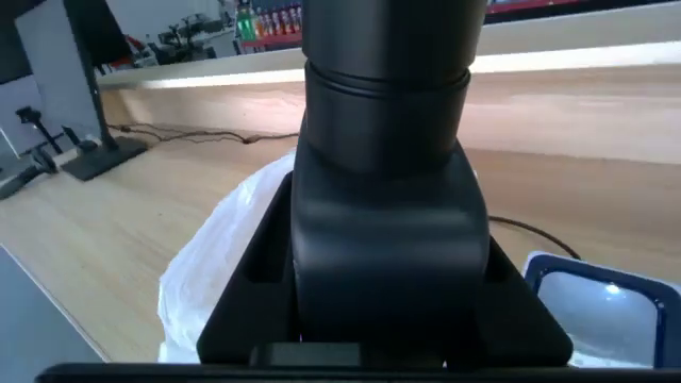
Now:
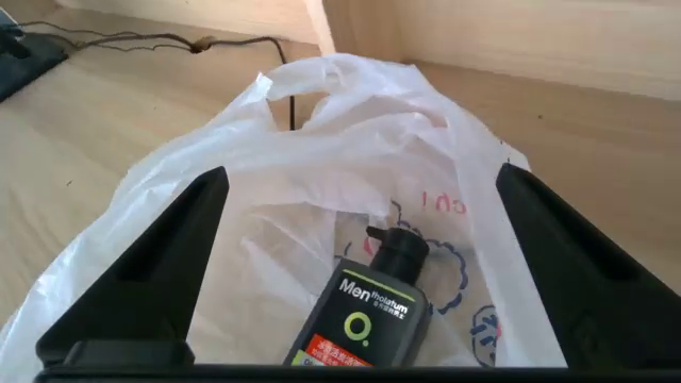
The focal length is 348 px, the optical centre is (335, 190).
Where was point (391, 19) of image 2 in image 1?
hidden
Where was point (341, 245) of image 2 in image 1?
hidden
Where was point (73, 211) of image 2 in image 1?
[166, 228]
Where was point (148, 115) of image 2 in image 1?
[216, 177]
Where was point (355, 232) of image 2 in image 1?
hidden
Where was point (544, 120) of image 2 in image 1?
[473, 162]
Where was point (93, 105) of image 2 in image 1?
[173, 175]
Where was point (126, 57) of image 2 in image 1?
[195, 149]
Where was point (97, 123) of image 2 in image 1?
[178, 184]
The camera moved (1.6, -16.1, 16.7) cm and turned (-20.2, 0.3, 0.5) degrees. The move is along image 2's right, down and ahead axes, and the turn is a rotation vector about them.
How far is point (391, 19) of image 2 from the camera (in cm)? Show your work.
In image 1: hidden, so can't triangulate
Depth by eye ≈ 34.5 cm
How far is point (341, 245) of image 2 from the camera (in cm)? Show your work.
In image 1: hidden, so can't triangulate
Depth by eye ≈ 27.3 cm
